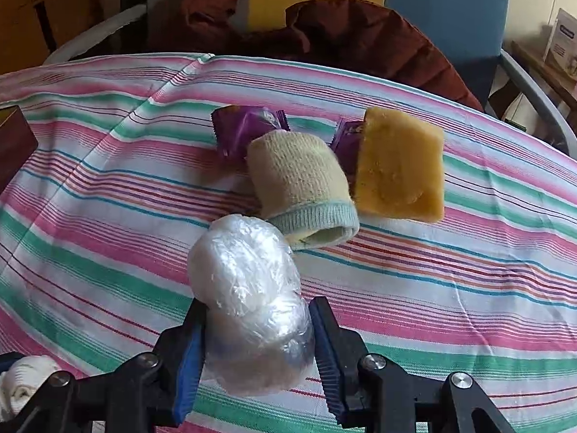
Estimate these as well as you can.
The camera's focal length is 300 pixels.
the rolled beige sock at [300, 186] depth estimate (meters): 0.16
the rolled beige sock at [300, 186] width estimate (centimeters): 5
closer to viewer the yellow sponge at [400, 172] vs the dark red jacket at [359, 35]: yellow sponge
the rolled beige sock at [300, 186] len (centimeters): 7
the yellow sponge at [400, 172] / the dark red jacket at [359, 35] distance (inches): 15
